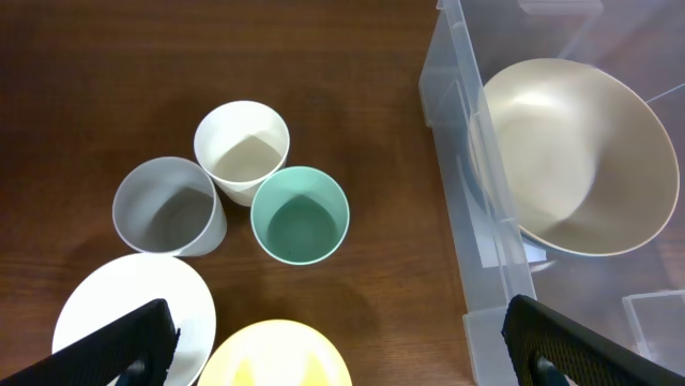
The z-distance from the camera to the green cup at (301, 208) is 34.3 cm.
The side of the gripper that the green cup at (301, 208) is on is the left.
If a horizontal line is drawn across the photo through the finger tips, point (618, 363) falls below it.
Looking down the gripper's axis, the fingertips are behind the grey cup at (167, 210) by 21.2 cm.
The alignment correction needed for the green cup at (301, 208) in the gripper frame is 4.1 cm to the left and 9.2 cm down.
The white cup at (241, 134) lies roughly 27.0 cm from the fingertips.
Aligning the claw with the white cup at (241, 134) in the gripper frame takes 9.7 cm to the left and 2.3 cm down.
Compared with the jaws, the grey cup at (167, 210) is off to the left.
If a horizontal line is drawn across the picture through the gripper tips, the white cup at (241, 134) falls above it.
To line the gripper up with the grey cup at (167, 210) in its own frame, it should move 16.4 cm to the left and 8.4 cm down.
